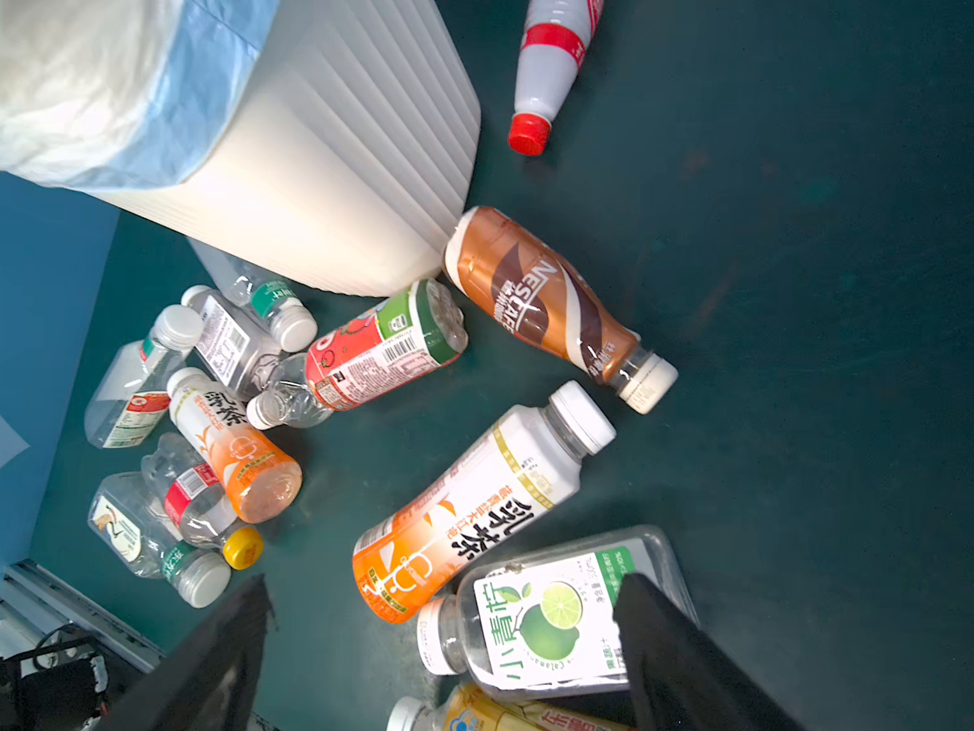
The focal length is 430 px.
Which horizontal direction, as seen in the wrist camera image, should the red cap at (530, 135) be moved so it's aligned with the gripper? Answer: left
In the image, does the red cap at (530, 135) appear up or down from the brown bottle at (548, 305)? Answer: up
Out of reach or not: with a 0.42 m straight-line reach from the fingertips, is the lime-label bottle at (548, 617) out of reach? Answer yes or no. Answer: no
